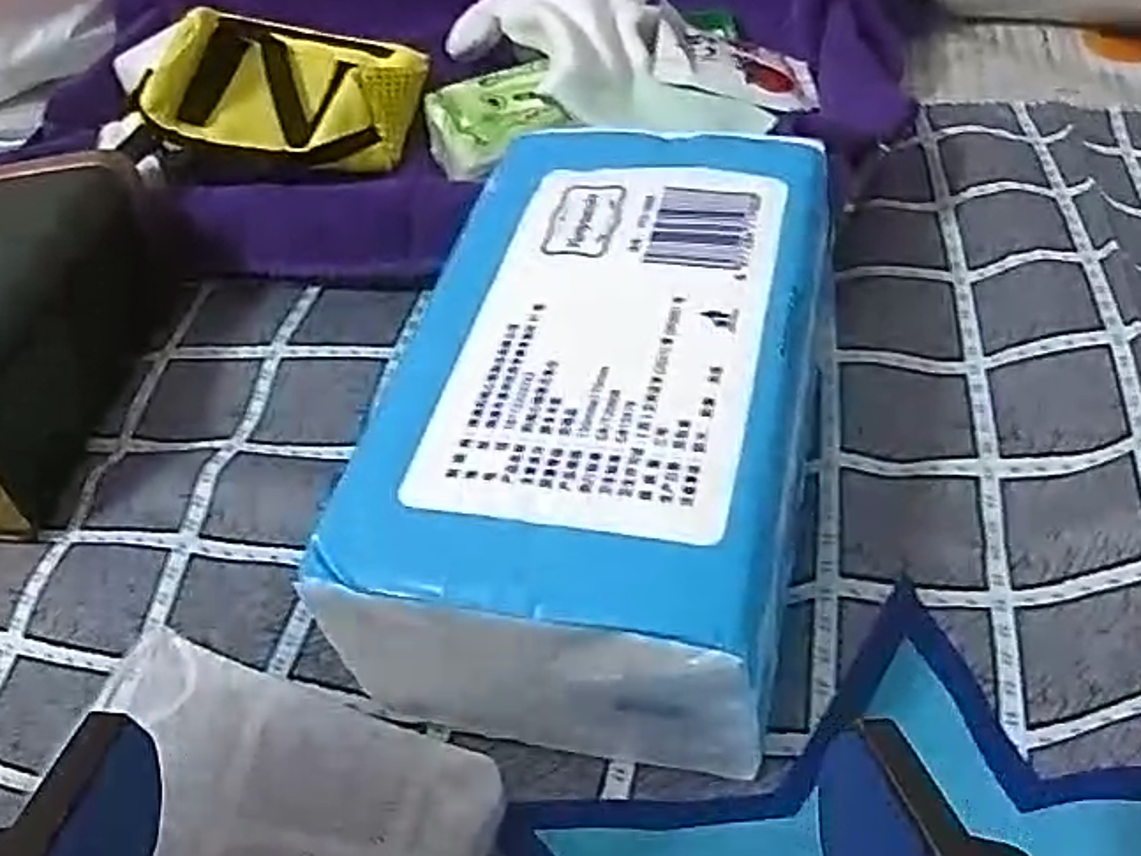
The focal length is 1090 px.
- Tell me the width of the blue tissue pack at x=552, y=540 in the real world. Answer in mm.
- Approximately 91 mm
